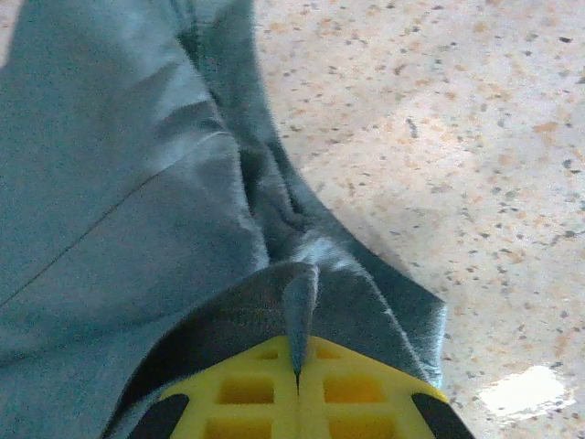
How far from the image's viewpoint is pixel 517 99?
0.128 meters

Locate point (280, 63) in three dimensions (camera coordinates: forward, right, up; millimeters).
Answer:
(152, -6, 68)

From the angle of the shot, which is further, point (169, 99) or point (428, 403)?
point (169, 99)

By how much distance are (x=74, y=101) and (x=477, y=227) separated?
0.620ft

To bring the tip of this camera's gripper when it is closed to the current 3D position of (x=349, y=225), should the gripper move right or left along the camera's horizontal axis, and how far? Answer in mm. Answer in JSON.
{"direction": "right", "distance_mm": 21}

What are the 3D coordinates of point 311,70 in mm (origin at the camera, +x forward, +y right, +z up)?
(149, 7, 63)

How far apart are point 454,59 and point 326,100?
1.98 inches

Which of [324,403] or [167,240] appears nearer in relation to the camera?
[324,403]

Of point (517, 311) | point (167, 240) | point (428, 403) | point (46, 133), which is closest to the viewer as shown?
point (428, 403)

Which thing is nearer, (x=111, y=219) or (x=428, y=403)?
(x=428, y=403)

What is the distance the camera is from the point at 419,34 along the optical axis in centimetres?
13.7

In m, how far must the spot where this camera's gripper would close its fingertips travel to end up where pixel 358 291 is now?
0.048

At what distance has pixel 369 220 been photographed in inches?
5.58

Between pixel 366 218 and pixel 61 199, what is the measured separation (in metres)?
0.143

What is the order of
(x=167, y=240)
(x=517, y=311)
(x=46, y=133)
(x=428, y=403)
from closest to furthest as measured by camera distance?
(x=428, y=403) < (x=517, y=311) < (x=167, y=240) < (x=46, y=133)

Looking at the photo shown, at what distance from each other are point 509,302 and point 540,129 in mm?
63

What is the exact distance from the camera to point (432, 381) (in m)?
0.131

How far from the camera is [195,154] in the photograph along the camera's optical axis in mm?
153

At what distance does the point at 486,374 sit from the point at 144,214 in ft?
0.493

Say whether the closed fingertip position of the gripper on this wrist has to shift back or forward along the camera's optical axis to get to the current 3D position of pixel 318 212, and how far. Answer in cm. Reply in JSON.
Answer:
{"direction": "forward", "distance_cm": 5.3}

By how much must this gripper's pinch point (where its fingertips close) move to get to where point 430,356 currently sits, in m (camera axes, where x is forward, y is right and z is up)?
(0.037, 0.049, -0.014)

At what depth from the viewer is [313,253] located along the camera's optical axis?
0.455ft

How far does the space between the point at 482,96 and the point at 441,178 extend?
33mm

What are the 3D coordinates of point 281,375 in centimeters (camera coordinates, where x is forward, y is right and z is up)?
(7.0, -0.2, -3.0)

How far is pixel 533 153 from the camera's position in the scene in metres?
0.127

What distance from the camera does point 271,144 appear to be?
151 millimetres

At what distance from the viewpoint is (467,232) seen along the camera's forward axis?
0.132m
